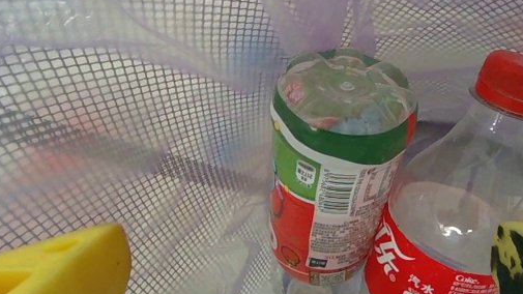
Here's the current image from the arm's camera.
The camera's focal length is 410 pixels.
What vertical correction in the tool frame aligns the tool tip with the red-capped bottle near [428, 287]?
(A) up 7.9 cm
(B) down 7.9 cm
B

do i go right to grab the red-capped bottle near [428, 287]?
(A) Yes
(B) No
A

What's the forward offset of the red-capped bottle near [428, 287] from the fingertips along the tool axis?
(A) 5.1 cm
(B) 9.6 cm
A

